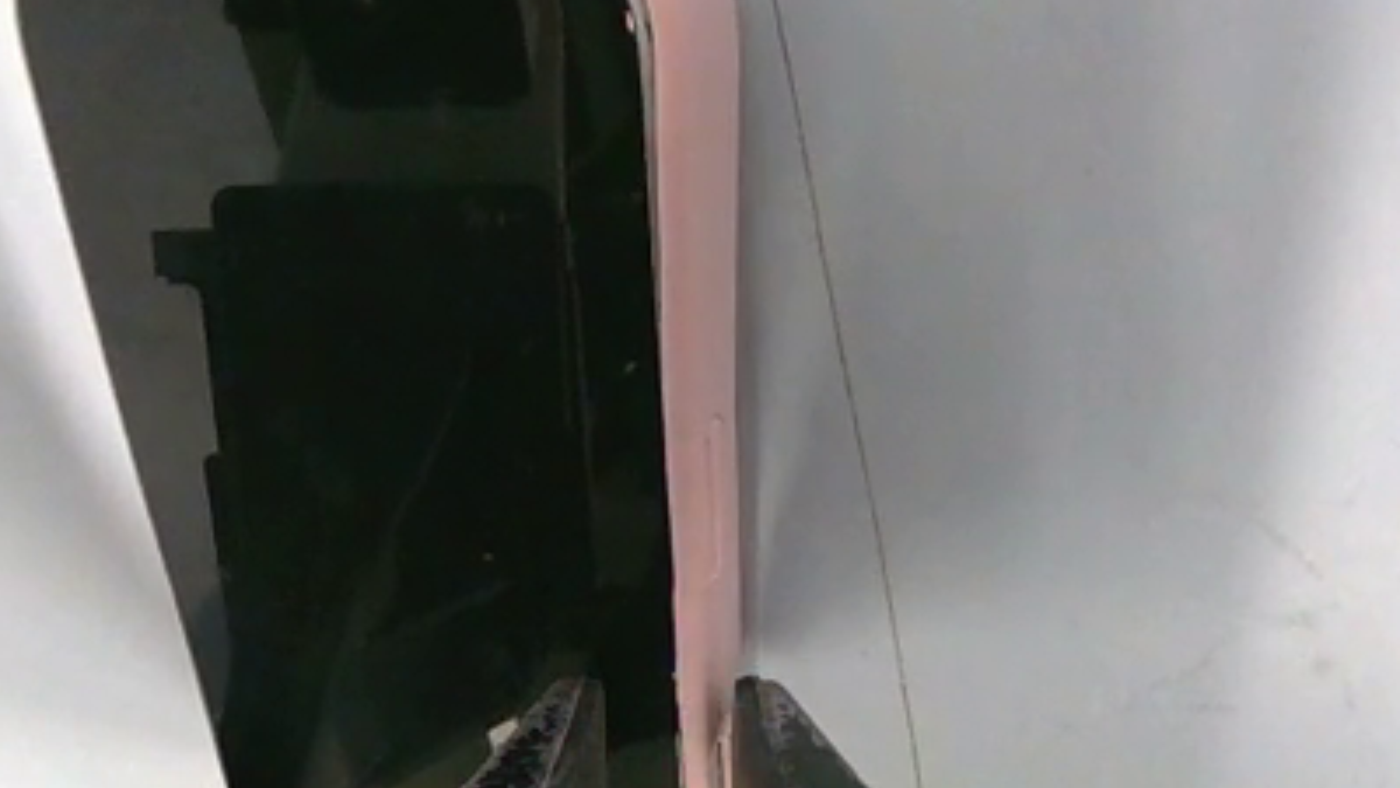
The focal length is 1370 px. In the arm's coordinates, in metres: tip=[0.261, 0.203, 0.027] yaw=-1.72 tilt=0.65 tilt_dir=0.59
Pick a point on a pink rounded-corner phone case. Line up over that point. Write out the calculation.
Pink rounded-corner phone case: pixel (701, 232)
Spot straight below the gripper: (703, 674)
Error right in the picture ≈ -0.001 m
Error up in the picture ≈ 0.050 m
Picture right, in the arm's axes = (cos(yaw), sin(yaw)) = (cos(-1.72), sin(-1.72)) = (-0.149, -0.989)
Picture up, in the arm's axes = (-sin(yaw), cos(yaw)) = (0.989, -0.149)
Move = error right × picture right + error up × picture up = -0.001 × (-0.149, -0.989) + 0.050 × (0.989, -0.149) = (0.050, -0.006) m
Goal = tip + move = (0.261, 0.203) + (0.050, -0.006) = (0.311, 0.197) m
Length of the move = √(0.050² + (-0.006)²) = 0.050 m
Lined up before moving (within 0.02 m)? 0.050 ≥ 0.02, so no
